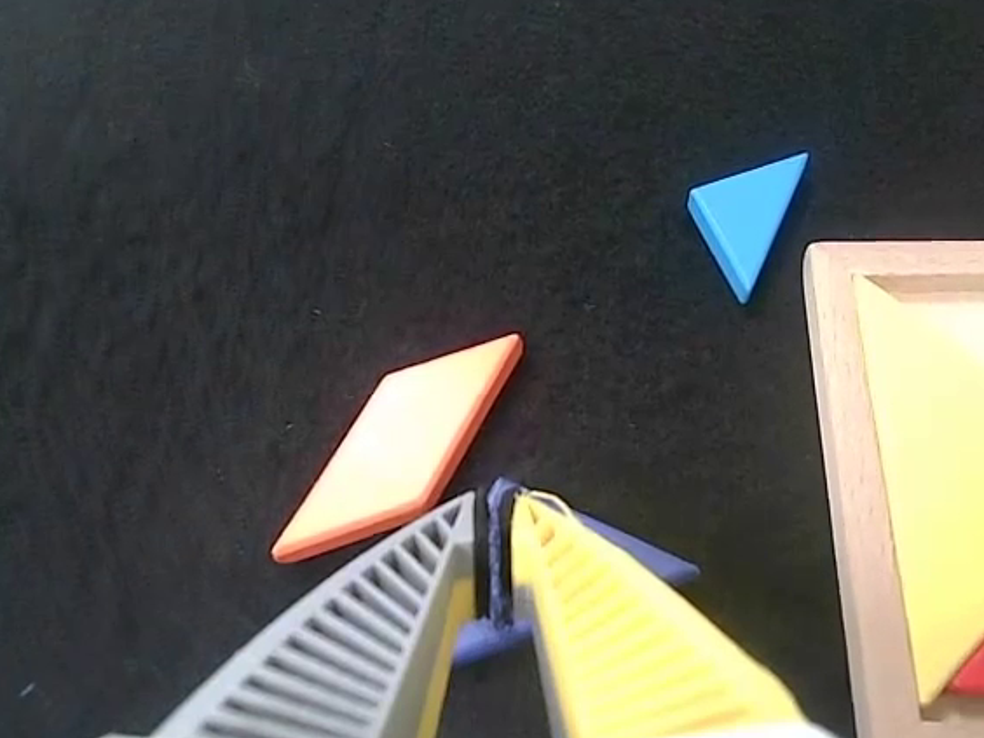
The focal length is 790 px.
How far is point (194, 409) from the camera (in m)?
0.203
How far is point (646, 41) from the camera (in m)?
0.242
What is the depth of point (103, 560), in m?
0.190
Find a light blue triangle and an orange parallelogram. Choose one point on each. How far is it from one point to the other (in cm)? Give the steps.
Light blue triangle: at (751, 220), depth ≈ 20.4 cm
Orange parallelogram: at (402, 444), depth ≈ 18.6 cm
Gap across the image ≈ 10.3 cm
Depth gap = 20.4 - 18.6 = 1.8 cm
Straight-line distance = sqrt(gap across the image^2 + depth gap^2) = sqrt(10.3^2 + 1.8^2) = 10.5 cm
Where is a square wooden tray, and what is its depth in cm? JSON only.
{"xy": [834, 482], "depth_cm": 17.3}
